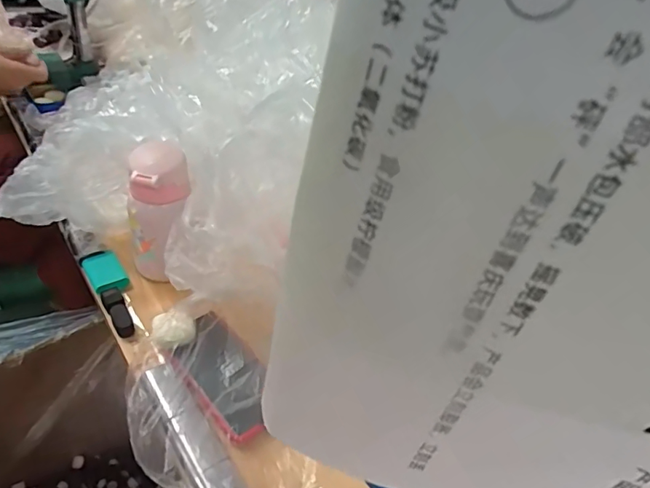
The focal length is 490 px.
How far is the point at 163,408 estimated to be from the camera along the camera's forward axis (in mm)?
460

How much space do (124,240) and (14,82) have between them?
15.00 inches

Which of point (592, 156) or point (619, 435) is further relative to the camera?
point (619, 435)

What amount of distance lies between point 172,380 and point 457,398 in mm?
453

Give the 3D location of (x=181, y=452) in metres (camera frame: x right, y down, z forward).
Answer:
(-0.129, 0.188, 0.435)

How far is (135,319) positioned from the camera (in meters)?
0.573

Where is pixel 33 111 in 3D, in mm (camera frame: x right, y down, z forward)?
(-551, -250, 898)

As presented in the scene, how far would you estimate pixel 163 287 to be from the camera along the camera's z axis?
24.14 inches

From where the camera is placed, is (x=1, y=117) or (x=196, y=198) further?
(x=1, y=117)

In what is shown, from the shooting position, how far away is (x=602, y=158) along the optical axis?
0.187 ft

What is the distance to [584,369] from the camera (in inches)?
2.94

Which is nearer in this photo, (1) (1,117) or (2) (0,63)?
(2) (0,63)

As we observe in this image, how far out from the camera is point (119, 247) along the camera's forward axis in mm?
685

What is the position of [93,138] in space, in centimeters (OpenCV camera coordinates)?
(-28.7, -13.0, 59.2)

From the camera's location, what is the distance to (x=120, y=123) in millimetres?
600

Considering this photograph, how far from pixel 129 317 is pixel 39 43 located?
976 mm

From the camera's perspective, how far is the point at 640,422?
81mm

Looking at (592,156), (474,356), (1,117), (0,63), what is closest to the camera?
(592,156)

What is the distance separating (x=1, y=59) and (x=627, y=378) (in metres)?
0.933

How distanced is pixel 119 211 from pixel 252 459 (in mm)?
414

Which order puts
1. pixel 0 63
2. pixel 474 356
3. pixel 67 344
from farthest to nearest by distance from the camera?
pixel 0 63, pixel 67 344, pixel 474 356

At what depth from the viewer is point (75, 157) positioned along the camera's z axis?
23.58 inches
